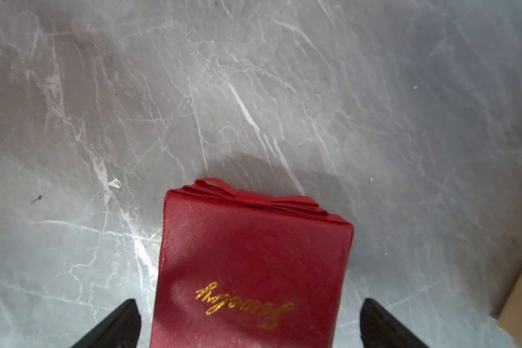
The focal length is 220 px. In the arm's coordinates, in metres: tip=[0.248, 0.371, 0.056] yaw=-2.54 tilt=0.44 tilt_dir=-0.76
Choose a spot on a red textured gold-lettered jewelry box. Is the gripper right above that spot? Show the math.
Red textured gold-lettered jewelry box: at (254, 252)
Spot straight below the gripper: (251, 303)
Offset right in the image ~ 0.001 m
Offset up in the image ~ 0.021 m
Image right, in the arm's axes = (cos(yaw), sin(yaw)) = (cos(-2.54), sin(-2.54)) = (-0.824, -0.566)
Image up, in the arm's axes = (-sin(yaw), cos(yaw)) = (0.566, -0.824)
Move = offset right * image right + offset up * image up = 0.001 * (-0.824, -0.566) + 0.021 * (0.566, -0.824) = (0.011, -0.018) m
Target = tip + move = (0.248, 0.371) + (0.011, -0.018) = (0.259, 0.353) m
Distance to move = sqrt(0.011**2 + (-0.018)**2) = 0.021 m
Lined up (within 0.02 m)? 0.021 >= 0.02, so no
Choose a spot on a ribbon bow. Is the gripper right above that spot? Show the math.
Ribbon bow: at (217, 189)
Spot straight below the gripper: (251, 303)
Offset right in the image ~ -0.018 m
Offset up in the image ~ 0.048 m
Image right, in the arm's axes = (cos(yaw), sin(yaw)) = (cos(-2.54), sin(-2.54)) = (-0.824, -0.566)
Image up, in the arm's axes = (-sin(yaw), cos(yaw)) = (0.566, -0.824)
Move = offset right * image right + offset up * image up = -0.018 * (-0.824, -0.566) + 0.048 * (0.566, -0.824) = (0.042, -0.029) m
Target = tip + move = (0.248, 0.371) + (0.042, -0.029) = (0.290, 0.342) m
Distance to move = sqrt(0.042**2 + (-0.029)**2) = 0.051 m
Lined up (within 0.02 m)? 0.051 >= 0.02, so no
